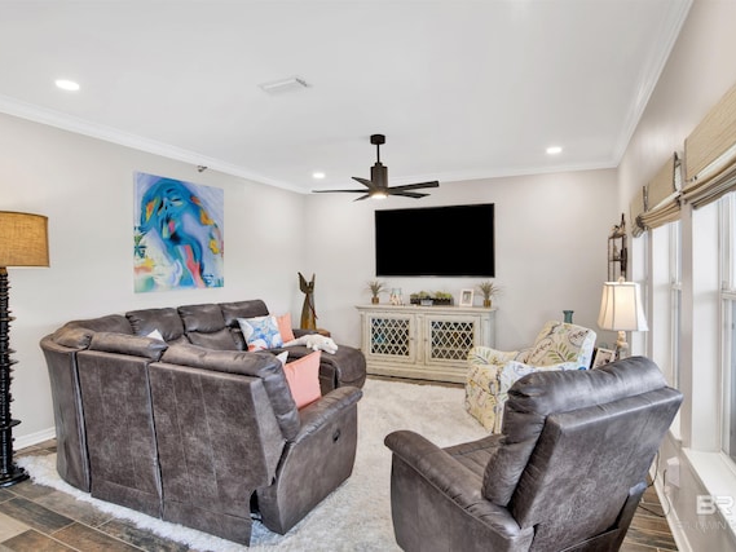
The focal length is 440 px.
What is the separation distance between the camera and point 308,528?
2293mm

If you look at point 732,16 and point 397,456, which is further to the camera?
point 397,456

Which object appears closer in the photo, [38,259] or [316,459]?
[316,459]

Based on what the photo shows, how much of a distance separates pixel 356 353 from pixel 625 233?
9.31 feet

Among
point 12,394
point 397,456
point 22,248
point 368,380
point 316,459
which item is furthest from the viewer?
point 368,380

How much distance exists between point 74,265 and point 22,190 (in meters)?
0.67

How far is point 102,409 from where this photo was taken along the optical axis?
247cm

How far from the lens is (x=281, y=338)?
4947mm

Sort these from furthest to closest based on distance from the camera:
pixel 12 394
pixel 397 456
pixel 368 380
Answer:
pixel 368 380
pixel 12 394
pixel 397 456

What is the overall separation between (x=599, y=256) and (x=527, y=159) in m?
1.42

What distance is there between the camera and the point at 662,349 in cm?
293

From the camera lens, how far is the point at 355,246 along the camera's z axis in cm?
638

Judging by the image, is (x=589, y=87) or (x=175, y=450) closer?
(x=175, y=450)

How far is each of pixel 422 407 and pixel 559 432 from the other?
120 inches

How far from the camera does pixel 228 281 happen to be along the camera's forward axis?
5.26 meters

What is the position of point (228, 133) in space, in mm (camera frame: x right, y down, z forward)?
(-1267, -1289, 3982)

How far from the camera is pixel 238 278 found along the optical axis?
542cm

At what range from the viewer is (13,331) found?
3.29 m

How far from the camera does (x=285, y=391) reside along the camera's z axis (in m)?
2.06

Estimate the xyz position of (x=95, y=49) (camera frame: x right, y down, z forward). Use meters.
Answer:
(-1.54, -1.28, 2.48)

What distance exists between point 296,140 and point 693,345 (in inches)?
136

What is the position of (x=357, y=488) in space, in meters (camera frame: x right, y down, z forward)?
(-0.06, 1.30, 2.70)

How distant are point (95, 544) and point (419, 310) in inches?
156
